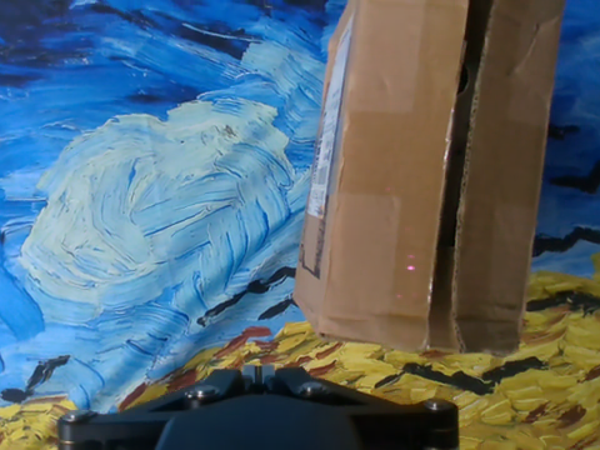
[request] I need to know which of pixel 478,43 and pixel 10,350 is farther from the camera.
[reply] That would be pixel 10,350.
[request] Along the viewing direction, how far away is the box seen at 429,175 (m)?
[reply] Depth: 0.303m.
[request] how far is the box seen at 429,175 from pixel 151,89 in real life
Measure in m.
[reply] Close to 0.241m.
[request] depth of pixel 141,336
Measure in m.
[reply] Estimated at 0.435m.
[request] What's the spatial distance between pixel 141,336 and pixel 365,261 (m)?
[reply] Just about 0.217m.
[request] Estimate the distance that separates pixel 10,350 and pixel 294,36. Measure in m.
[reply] It comes to 0.333m.
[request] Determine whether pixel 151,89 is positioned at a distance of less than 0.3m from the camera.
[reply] No.
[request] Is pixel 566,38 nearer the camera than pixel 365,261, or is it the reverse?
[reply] Pixel 365,261, by the look of it.
